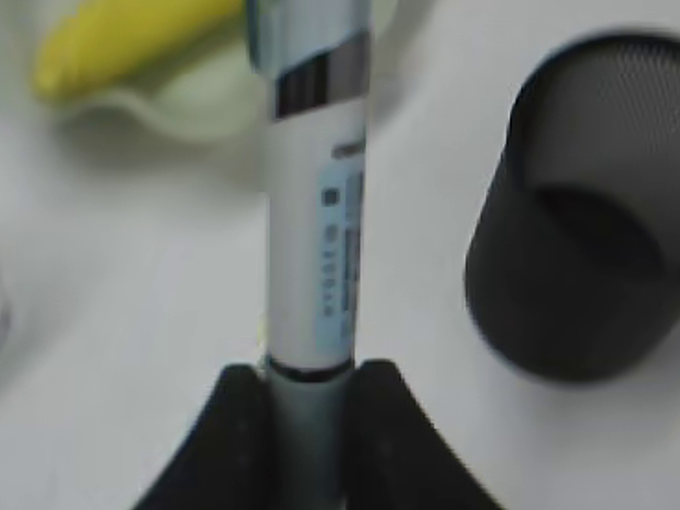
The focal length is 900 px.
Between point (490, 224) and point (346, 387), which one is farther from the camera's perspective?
point (490, 224)

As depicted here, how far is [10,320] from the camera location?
0.343 m

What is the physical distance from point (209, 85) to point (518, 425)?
7.67 inches

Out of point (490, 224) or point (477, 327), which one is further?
point (477, 327)

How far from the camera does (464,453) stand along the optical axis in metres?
0.325

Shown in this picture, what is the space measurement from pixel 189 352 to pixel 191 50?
13.9cm

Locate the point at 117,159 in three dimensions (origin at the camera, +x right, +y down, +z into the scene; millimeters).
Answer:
(-93, -40, 375)

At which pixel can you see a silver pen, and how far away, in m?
(316, 207), 0.095 m

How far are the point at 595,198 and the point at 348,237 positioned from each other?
26.2 cm

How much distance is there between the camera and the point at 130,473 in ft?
1.051

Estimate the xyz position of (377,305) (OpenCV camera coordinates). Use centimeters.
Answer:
(1.5, 2.0, 34.8)

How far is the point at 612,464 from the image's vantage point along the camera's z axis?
1.063 feet

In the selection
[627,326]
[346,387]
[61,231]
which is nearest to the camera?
[346,387]

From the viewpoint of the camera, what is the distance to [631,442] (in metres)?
0.328

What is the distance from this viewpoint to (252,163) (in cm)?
37.4

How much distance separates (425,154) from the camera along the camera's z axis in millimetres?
381

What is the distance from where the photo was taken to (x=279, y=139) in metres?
0.094

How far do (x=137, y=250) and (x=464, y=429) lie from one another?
0.144 meters
